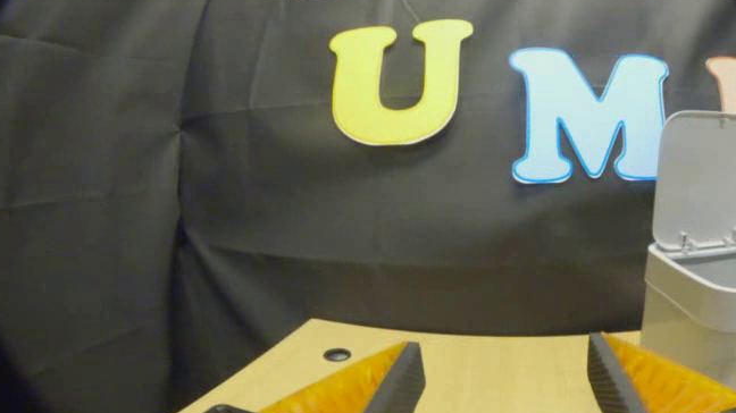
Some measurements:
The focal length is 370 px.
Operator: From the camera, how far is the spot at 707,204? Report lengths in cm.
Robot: 33.2cm
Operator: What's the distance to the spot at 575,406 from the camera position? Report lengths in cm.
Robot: 43.7cm
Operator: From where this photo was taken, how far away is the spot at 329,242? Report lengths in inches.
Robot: 33.9in
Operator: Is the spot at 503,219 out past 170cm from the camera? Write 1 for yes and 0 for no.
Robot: 0
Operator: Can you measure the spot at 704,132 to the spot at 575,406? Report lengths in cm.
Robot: 52.9cm
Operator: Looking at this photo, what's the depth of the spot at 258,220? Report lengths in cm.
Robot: 93.4cm
